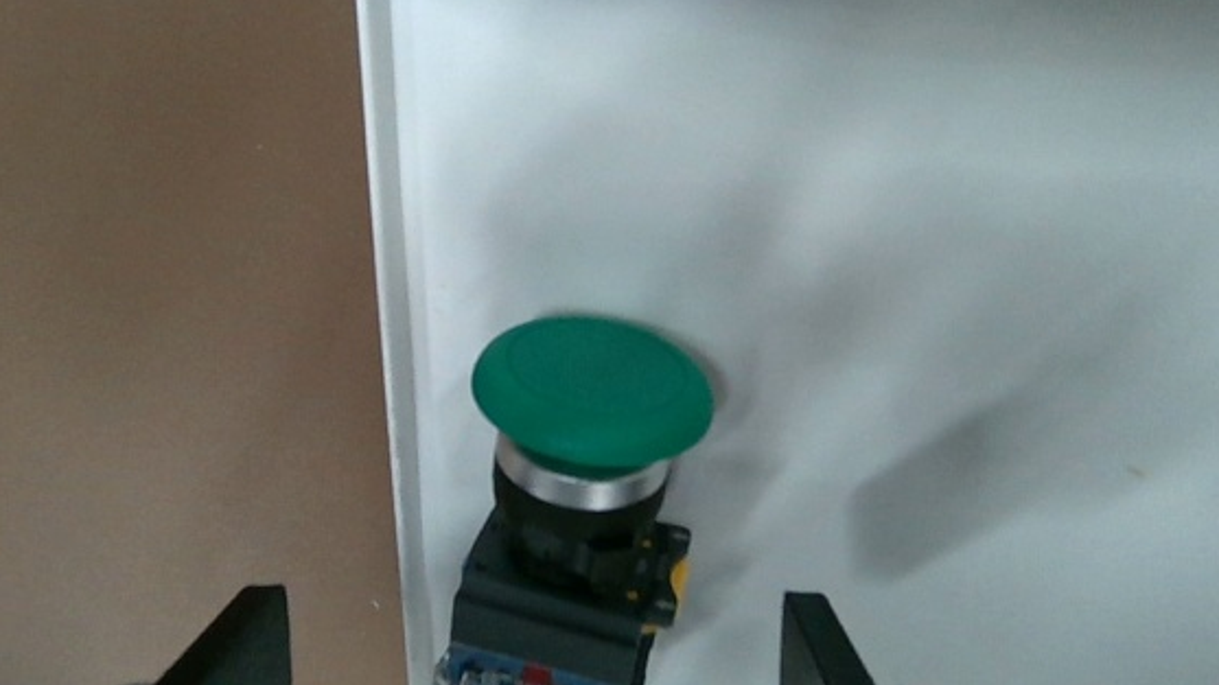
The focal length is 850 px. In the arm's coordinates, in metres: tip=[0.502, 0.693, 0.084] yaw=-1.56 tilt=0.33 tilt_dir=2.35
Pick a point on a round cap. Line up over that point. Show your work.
Round cap: pixel (596, 395)
Spot straight below the gripper: (579, 528)
Offset right in the picture ≈ 0.001 m
Offset up in the picture ≈ 0.028 m
Picture right, in the arm's axes = (cos(yaw), sin(yaw)) = (cos(-1.56), sin(-1.56)) = (0.011, -1.000)
Picture up, in the arm's axes = (-sin(yaw), cos(yaw)) = (1.000, 0.011)
Move = offset right × picture right + offset up × picture up = 0.001 × (0.011, -1.000) + 0.028 × (1.000, 0.011) = (0.028, -0.001) m
Goal = tip + move = (0.502, 0.693) + (0.028, -0.001) = (0.530, 0.692) m
Length of the move = √(0.028² + (-0.001)²) = 0.028 m
Lined up already (within 0.02 m)? 0.028 ≥ 0.02, so no
